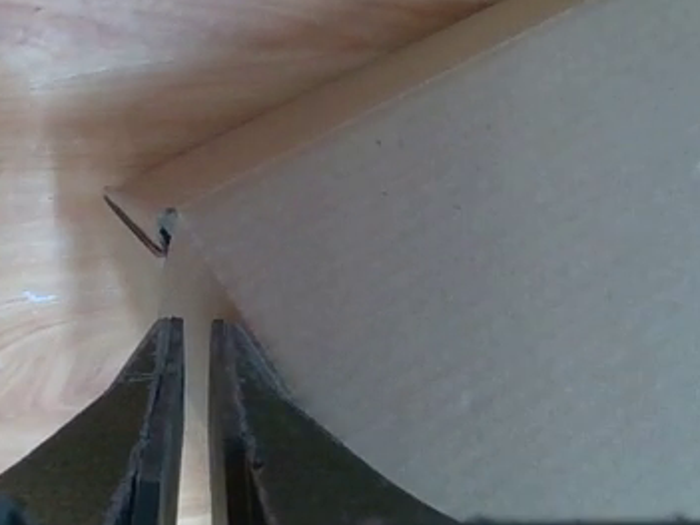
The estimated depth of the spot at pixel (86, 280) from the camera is 19.3 cm.
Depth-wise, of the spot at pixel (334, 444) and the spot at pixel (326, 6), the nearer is the spot at pixel (334, 444).
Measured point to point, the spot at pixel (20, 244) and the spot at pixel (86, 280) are 1.9 cm apart.
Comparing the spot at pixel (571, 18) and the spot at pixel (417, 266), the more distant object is the spot at pixel (571, 18).
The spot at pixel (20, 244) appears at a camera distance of 18.0 cm.
